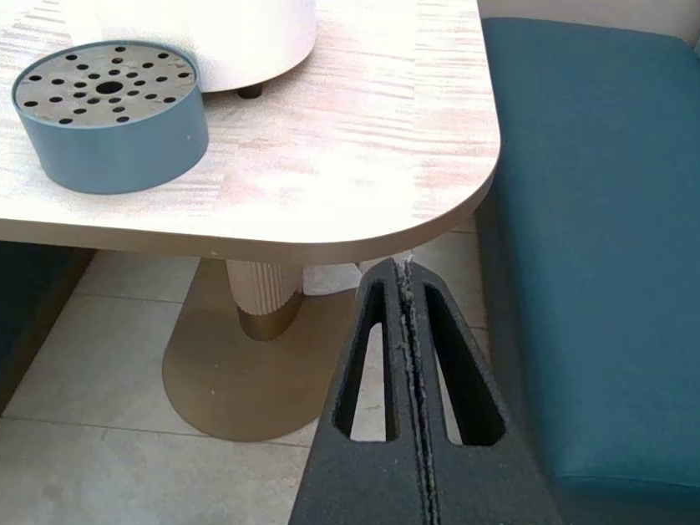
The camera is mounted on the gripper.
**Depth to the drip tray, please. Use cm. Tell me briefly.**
Depth: 34.1 centimetres.

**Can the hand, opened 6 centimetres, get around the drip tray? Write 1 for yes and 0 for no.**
0

